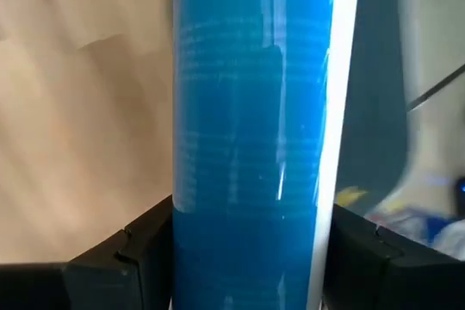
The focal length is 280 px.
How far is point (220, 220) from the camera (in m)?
0.066
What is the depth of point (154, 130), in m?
0.263
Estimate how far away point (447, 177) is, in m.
2.866
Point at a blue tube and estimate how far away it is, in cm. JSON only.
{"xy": [251, 43], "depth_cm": 5.9}
